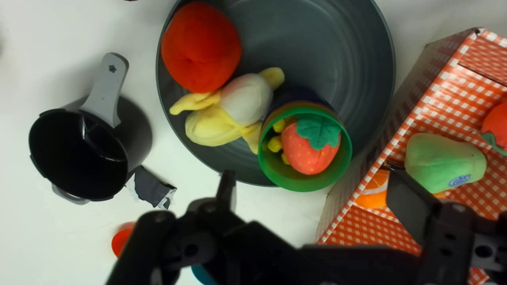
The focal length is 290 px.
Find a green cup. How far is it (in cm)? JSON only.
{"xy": [300, 101], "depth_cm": 25.3}
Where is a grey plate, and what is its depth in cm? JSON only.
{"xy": [319, 38], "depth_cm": 31.0}
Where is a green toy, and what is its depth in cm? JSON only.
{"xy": [444, 161], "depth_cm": 29.4}
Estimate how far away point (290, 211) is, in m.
0.426
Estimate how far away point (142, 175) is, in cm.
41.9
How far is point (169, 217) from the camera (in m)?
0.109
